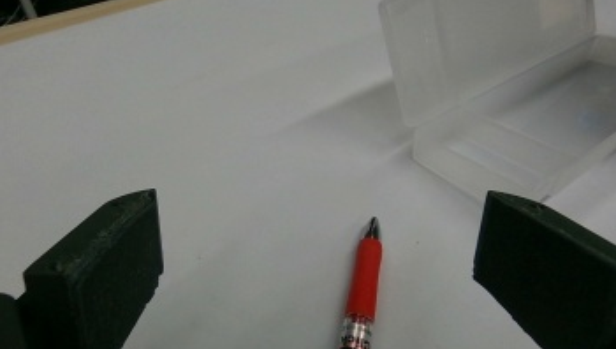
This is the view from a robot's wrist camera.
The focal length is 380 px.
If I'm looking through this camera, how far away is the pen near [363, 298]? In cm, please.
16.1 cm.
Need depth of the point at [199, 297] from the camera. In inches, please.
6.6 in.
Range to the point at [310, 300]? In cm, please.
16.8 cm.
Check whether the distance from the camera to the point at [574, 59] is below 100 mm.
No.
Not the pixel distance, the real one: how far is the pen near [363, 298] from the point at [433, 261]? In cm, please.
4.6 cm.
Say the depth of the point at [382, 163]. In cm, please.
23.5 cm.
